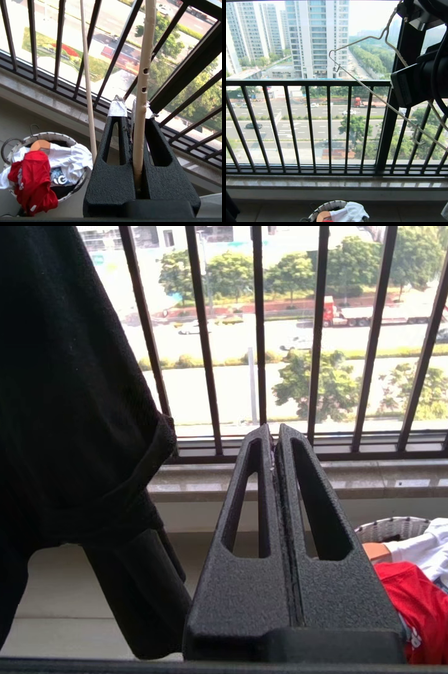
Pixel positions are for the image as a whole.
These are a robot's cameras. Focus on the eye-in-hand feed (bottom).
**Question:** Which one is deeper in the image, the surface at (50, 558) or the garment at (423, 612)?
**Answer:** the surface at (50, 558)

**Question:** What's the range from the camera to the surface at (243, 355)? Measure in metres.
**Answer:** 0.967 m

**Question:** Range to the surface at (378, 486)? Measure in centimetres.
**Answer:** 107.7 cm

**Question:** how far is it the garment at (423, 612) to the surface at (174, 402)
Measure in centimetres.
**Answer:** 74.8 cm

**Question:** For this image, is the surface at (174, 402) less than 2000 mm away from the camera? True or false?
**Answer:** true

